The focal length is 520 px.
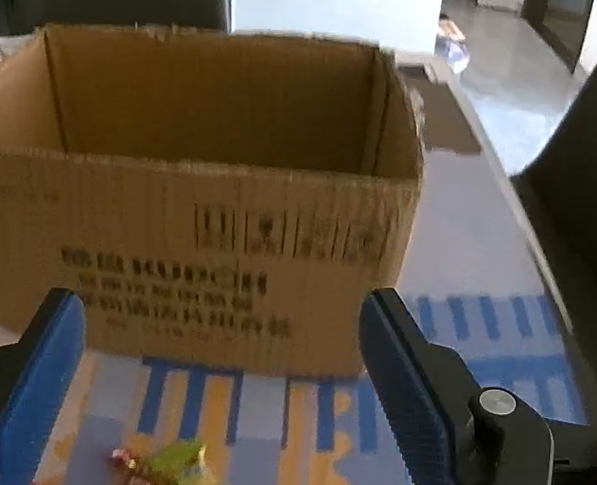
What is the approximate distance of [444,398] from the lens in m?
0.083

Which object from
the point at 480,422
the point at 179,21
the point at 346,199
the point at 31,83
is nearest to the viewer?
the point at 480,422

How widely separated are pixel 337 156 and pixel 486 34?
9.666 ft

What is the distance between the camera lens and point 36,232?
232mm

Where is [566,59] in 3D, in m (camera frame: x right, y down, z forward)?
(1.591, -0.972, 2.624)

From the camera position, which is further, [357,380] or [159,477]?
[357,380]

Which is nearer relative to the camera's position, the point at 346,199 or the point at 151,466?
the point at 346,199

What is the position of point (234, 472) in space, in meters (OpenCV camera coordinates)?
(-0.030, 0.125, 0.263)

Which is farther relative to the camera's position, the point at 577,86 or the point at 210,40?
the point at 577,86

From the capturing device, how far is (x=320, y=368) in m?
0.297

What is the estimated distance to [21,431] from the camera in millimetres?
74

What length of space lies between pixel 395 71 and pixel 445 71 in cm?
40.7

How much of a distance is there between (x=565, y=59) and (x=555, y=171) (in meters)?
2.392

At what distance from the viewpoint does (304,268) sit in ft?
0.773

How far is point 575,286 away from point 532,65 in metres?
2.307

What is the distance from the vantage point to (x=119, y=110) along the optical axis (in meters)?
0.343

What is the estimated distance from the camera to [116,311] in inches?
10.69

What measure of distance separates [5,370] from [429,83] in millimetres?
612

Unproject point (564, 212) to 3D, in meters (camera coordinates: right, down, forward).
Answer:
(0.425, -0.032, 0.761)

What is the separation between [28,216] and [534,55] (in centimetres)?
304.5

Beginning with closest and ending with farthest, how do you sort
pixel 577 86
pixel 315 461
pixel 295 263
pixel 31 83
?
pixel 295 263 < pixel 315 461 < pixel 31 83 < pixel 577 86

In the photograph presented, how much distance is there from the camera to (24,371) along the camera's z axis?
0.263 ft

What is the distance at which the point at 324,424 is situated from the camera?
0.952 feet
